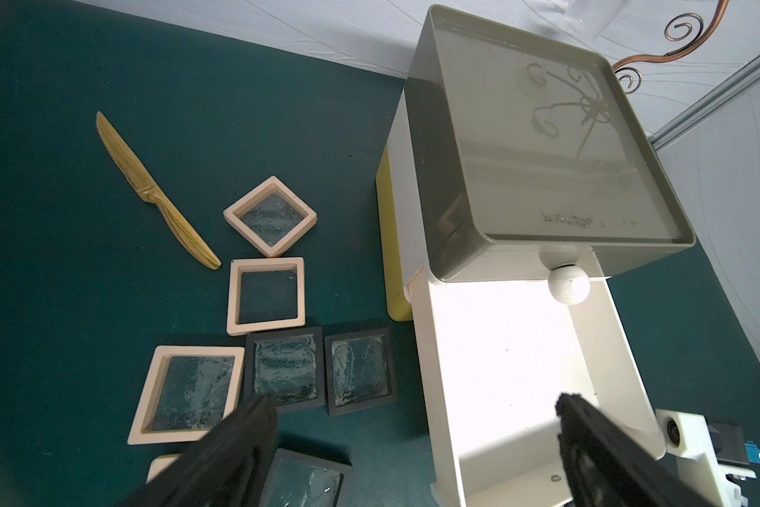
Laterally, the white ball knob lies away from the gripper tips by 10.8 centimetres to the right.
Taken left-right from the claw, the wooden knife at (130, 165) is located 30.9 centimetres to the left.
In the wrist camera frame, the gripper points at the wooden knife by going up.
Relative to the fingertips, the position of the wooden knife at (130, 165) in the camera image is higher.
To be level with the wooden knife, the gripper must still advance 25.7 centimetres.
